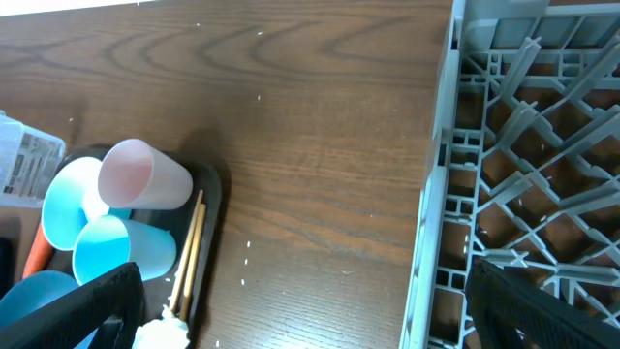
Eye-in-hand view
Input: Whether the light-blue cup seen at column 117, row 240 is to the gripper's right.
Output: no
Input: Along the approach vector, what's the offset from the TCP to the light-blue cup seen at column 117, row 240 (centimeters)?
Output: 21.0
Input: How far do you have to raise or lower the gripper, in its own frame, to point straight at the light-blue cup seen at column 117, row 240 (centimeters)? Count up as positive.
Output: -14.1
